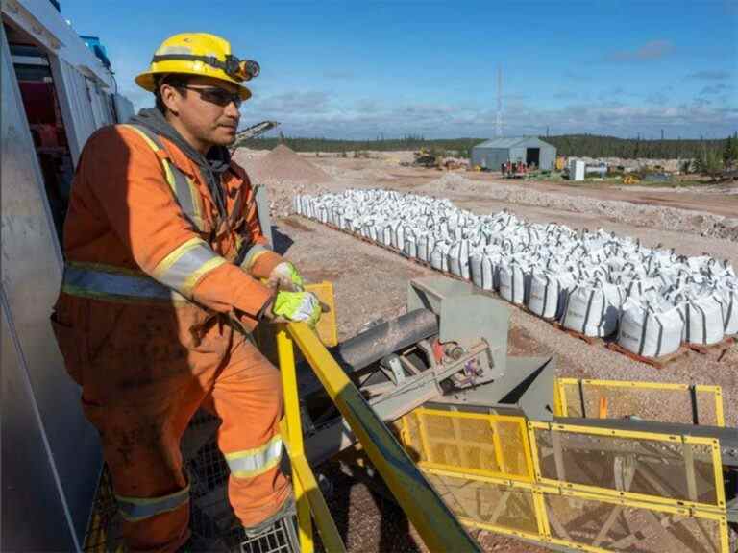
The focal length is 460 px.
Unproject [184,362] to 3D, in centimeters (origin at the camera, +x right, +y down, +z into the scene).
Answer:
(-67, 31, 166)

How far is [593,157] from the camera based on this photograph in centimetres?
5031

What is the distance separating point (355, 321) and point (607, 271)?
3.73 meters

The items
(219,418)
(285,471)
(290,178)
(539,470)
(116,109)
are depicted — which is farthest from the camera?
(290,178)

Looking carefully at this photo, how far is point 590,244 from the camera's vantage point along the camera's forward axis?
25.9ft

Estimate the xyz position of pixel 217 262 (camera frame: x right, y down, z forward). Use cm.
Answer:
(-48, -4, 144)

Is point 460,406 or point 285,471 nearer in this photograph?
point 285,471

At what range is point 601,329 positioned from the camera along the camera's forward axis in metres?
5.92

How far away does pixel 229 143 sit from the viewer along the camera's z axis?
183cm

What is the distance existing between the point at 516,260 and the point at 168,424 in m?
6.40

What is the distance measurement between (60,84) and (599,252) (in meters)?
7.21

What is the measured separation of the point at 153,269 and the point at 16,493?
814 millimetres

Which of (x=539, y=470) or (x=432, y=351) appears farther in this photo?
(x=432, y=351)

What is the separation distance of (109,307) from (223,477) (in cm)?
126

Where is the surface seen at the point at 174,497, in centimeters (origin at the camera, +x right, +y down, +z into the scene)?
(-71, 81, 166)

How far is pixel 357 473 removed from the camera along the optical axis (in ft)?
12.2

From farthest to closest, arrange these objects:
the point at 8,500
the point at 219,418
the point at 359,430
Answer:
the point at 219,418 > the point at 8,500 > the point at 359,430

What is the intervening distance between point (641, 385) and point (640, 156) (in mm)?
53348

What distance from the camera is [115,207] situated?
1.42 metres

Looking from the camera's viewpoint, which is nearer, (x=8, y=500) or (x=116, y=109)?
(x=8, y=500)

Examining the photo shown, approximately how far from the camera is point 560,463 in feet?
9.67

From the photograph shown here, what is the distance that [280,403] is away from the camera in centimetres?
197

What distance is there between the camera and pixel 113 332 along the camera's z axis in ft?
5.08
